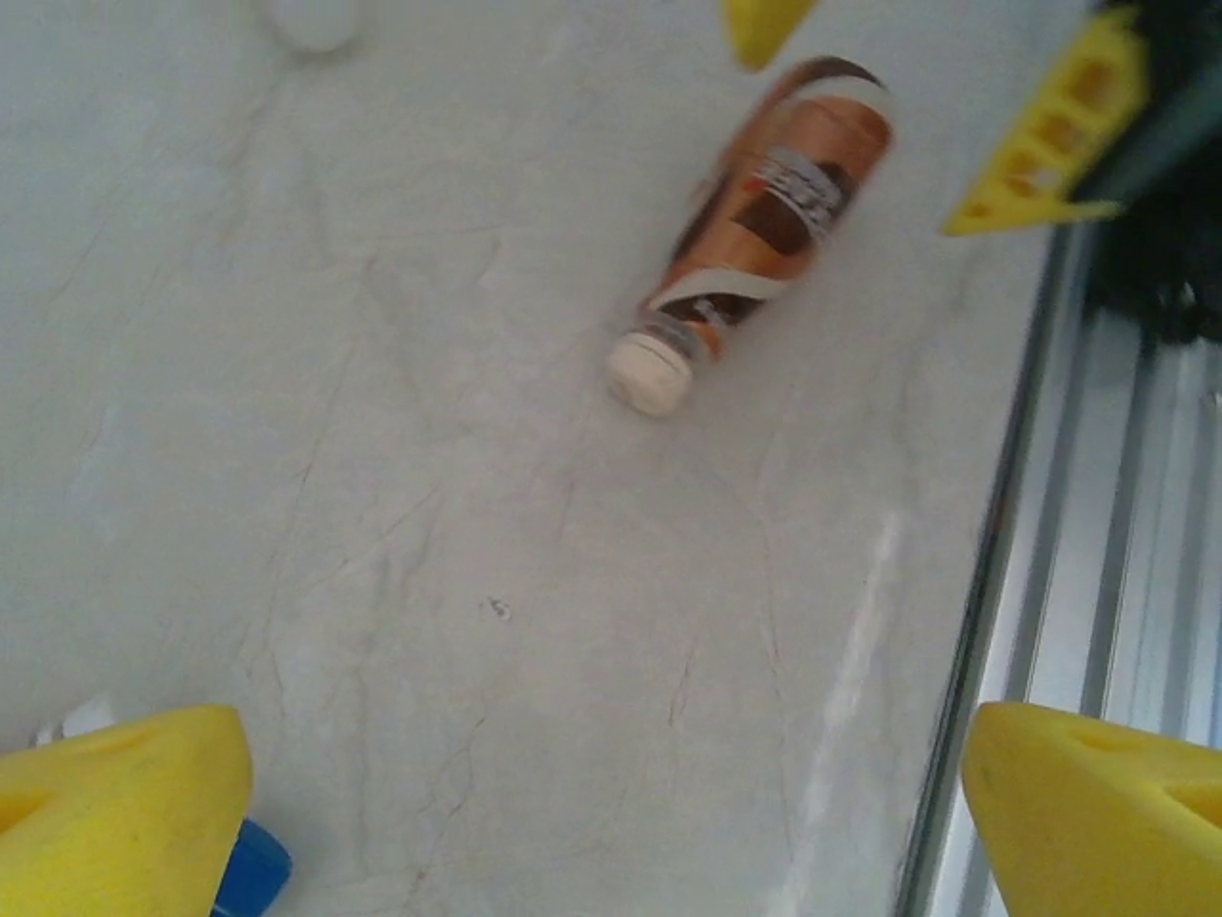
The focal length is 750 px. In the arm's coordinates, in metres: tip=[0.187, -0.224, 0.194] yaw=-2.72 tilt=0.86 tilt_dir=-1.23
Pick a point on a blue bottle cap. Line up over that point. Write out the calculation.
Blue bottle cap: pixel (247, 870)
Where the gripper would land: (552, 768)
Gap right in the picture: about -0.085 m
Gap up in the picture: about -0.026 m
Picture right, in the arm's axes = (cos(yaw), sin(yaw)) = (cos(-2.72), sin(-2.72)) = (-0.912, -0.409)
Picture up, in the arm's axes = (-sin(yaw), cos(yaw)) = (0.409, -0.912)
Move = gap right * picture right + gap up * picture up = -0.085 * (-0.912, -0.409) + (-0.026) * (0.409, -0.912) = (0.067, 0.058) m
Goal = tip + move = (0.187, -0.224) + (0.067, 0.058) = (0.254, -0.166) m
Distance to move = sqrt(0.067^2 + 0.058^2) = 0.089 m
Already lined up (within 0.02 m)? 0.089 >= 0.02, so no
